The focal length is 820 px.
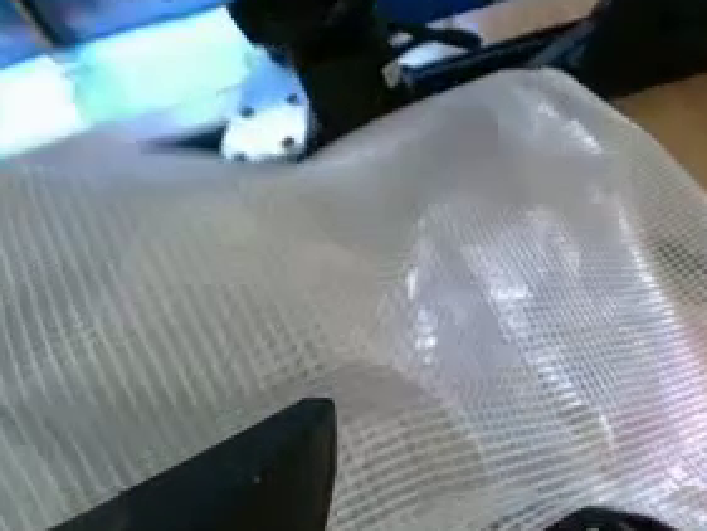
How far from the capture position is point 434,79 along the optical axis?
500 millimetres

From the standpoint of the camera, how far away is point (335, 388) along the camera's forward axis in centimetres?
19.4

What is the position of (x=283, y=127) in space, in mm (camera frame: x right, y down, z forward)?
(-40, -84, 515)

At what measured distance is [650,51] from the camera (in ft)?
1.477

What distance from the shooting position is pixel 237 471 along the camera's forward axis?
82 millimetres

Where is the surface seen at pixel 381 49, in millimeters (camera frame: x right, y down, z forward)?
(17, -118, 457)

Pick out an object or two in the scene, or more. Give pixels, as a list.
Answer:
- pouch (350,373)

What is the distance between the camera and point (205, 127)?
0.581m

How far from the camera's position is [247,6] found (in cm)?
43.0

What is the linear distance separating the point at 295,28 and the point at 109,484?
0.292m

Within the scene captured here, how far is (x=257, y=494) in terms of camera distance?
0.082 metres

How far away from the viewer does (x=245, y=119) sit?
54.6 centimetres

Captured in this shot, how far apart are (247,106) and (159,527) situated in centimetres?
50.6

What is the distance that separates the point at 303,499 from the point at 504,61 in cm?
44.3
